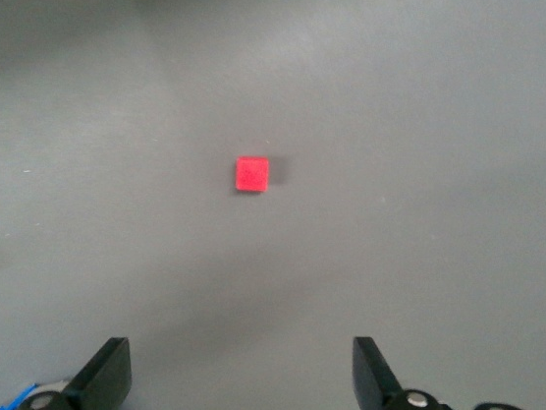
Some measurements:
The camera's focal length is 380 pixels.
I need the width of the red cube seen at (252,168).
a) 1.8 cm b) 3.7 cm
b
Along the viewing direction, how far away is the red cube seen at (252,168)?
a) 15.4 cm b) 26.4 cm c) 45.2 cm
c
